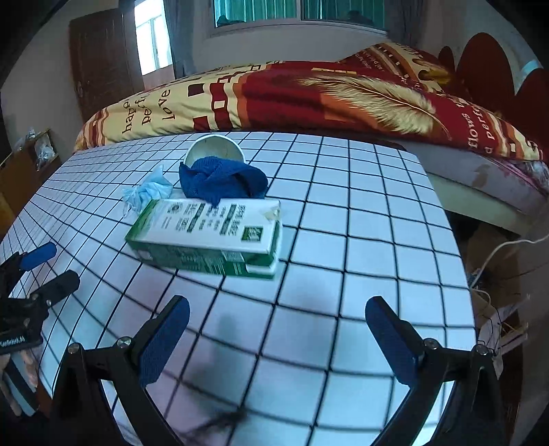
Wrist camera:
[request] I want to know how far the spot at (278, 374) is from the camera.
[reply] It's about 113mm away.
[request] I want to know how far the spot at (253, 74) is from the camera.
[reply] It's about 417mm away.
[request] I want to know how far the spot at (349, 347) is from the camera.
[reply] It's about 121mm away.
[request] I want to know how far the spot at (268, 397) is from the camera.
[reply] It's about 102mm away.
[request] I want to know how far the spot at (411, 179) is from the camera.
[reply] It's about 245mm away.
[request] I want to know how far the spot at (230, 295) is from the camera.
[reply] It's about 154mm away.
